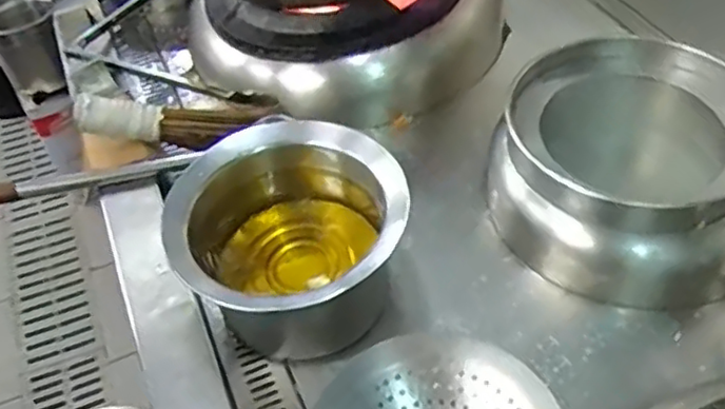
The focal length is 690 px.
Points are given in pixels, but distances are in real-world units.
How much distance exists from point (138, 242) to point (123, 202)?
5.7 centimetres

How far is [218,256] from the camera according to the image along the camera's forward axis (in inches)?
33.66

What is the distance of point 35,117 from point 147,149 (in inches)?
38.12

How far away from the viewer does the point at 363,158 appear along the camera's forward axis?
76.0 cm

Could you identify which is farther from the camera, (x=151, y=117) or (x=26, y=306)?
(x=26, y=306)

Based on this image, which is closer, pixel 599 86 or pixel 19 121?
pixel 599 86

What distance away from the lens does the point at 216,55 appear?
3.811 ft

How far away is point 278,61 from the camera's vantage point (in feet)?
3.497

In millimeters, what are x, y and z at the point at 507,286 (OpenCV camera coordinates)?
(183, 103, 875)

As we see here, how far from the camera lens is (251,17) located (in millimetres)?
1045

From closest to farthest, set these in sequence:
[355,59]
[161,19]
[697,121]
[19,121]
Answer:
[697,121], [355,59], [161,19], [19,121]

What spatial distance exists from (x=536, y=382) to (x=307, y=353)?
27.2 cm

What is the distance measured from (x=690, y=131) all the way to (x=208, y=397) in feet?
2.294

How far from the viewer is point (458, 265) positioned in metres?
0.886

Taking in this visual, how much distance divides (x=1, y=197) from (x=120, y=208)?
0.497 ft

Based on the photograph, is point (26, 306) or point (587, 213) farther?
point (26, 306)

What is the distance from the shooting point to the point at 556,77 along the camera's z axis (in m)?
0.929

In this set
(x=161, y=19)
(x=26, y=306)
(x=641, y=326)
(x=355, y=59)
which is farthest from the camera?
(x=26, y=306)

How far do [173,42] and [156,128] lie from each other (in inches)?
12.21

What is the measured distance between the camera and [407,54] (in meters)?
1.041

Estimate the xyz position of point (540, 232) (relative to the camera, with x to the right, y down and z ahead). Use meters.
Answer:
(0.236, 0.037, 0.923)

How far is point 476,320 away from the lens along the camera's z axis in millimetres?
847

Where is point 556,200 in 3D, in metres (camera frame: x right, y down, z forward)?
(0.243, -0.005, 0.868)
